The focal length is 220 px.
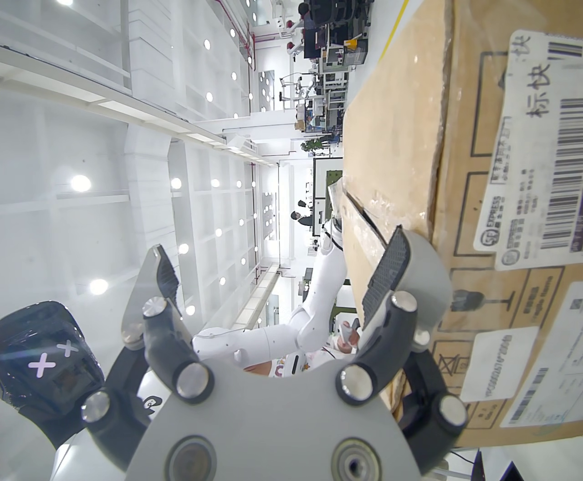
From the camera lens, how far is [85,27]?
2684mm

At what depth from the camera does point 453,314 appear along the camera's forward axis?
8.5 centimetres

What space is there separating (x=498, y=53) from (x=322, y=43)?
15.226 feet

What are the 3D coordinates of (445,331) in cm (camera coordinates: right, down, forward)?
(7.0, 4.5, 8.8)

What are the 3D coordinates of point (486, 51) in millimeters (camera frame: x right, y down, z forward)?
(66, -57, 62)

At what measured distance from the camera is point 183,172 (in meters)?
4.595

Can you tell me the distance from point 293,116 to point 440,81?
19.200ft

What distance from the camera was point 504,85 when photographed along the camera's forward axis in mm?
63

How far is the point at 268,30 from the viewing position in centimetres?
579.5

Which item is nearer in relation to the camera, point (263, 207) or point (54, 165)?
point (54, 165)

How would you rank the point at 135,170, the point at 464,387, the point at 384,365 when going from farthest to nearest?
the point at 135,170 → the point at 464,387 → the point at 384,365

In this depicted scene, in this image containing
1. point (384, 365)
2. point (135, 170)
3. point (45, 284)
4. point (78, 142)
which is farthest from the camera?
point (135, 170)

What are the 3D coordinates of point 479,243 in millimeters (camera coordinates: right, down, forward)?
(74, 6, 77)

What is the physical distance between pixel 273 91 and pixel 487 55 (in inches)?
285.05

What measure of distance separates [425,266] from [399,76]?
94 millimetres

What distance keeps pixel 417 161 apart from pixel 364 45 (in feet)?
14.098

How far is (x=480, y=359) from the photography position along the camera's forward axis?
8.9 cm

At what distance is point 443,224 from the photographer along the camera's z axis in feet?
0.259

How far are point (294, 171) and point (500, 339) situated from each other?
6810 mm

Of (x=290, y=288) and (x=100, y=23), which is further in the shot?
(x=290, y=288)

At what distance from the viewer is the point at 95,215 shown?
3081 millimetres

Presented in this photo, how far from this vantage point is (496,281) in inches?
3.12
